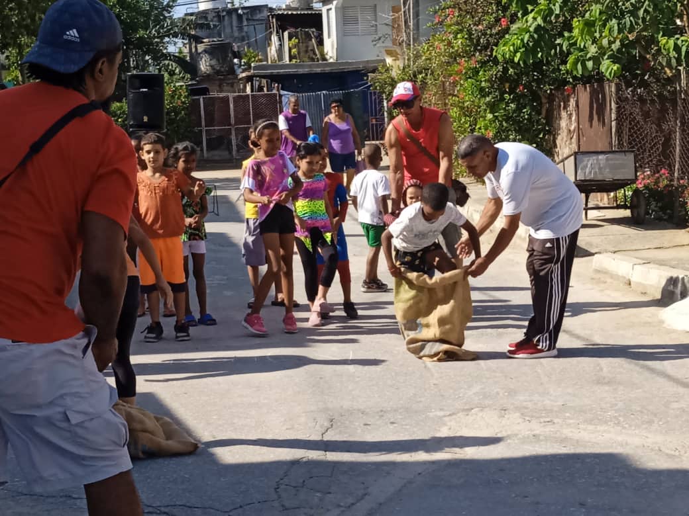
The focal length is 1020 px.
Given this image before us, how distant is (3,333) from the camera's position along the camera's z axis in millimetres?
2834

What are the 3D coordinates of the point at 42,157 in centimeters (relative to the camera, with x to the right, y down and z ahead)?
(-84, -28, 284)

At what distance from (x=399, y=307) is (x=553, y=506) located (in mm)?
3175

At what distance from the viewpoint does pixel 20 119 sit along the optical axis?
2889mm

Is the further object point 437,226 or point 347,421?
point 437,226

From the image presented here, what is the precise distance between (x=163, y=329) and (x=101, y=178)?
5.97 m

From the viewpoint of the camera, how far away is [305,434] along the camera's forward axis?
17.7ft

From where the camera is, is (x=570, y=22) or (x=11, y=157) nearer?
(x=11, y=157)

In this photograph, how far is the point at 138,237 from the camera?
5.41m

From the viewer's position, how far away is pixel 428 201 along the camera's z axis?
719 centimetres

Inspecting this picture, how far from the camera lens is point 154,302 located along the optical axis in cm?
823

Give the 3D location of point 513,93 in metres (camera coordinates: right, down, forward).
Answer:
(2.84, -2.76, 17.14)

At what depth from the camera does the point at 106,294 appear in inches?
117

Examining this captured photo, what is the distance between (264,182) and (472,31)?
9.77m

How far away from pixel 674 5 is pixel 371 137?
23.8 meters

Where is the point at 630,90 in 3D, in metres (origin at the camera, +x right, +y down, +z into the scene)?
(4.04, -2.36, 14.45)

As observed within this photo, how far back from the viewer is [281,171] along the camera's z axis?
8.48 m

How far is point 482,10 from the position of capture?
676 inches

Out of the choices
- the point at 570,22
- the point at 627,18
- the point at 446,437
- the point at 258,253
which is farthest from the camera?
the point at 570,22

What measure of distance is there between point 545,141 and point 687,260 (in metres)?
7.42

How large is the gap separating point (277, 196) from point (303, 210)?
0.47 m

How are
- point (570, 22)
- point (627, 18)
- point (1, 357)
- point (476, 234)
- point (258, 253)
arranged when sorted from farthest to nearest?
point (570, 22), point (627, 18), point (258, 253), point (476, 234), point (1, 357)

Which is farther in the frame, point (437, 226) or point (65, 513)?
point (437, 226)
